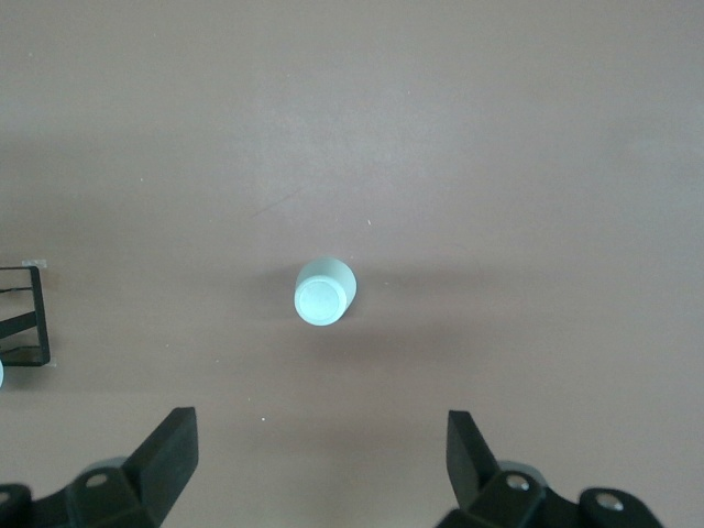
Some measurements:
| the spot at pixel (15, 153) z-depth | 52.1 cm |
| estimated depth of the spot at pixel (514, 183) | 52.0 cm |
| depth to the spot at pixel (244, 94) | 50.7 cm |
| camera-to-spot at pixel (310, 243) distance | 53.4 cm |
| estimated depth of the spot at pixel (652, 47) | 49.4 cm |
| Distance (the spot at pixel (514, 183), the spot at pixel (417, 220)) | 12.6 cm |
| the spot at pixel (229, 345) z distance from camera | 55.5 cm |
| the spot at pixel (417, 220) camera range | 52.8 cm |
